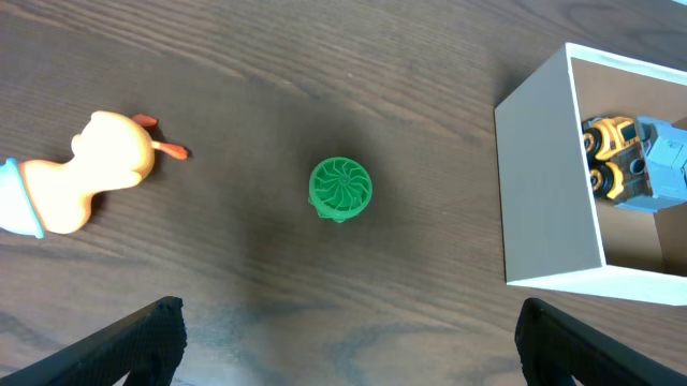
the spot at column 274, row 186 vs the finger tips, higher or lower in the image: higher
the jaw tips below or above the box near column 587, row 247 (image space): below
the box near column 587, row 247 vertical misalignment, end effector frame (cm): down 6
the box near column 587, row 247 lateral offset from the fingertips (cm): right 16
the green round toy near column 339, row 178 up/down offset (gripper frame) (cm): down 4
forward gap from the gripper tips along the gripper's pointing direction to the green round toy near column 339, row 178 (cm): 19
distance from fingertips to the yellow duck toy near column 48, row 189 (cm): 24
